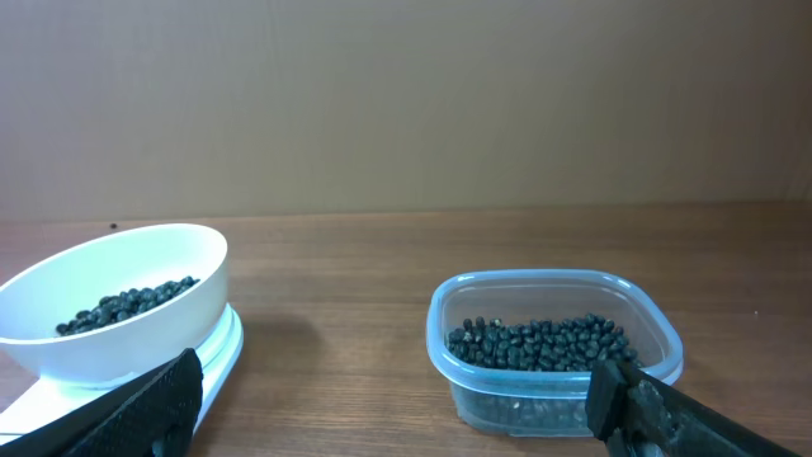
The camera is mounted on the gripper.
How distant is the bowl at (114, 302) from the gripper fingertips, in centimeters? Answer in a sentence.
Answer:
Right now, the bowl at (114, 302) is 37.5 centimeters from the gripper tips.
How far past the fingertips, in the pointing direction, is the tub at (555, 353), in centimeters? Answer in a sentence.
Answer:
Counting only the direction the gripper points, the tub at (555, 353) is ahead of the jaw tips by 17.7 centimeters.
how far is the scale at (213, 359) off the gripper centerline, left or right, in centimeters? Answer in a sentence.
Answer:
Lining my fingers up with the scale at (213, 359) takes a sideways move of 15.6 centimeters to the left.
Tell me whether the tub at (555, 353) sits left of the fingers. Answer yes or no.
Answer:
no
What's the along-axis gap between the gripper tips and the scale at (213, 359), in centimeters? Answer in a sentence.
Answer:
In the pointing direction, the distance still to close between the jaws and the scale at (213, 359) is 18.8 centimeters.
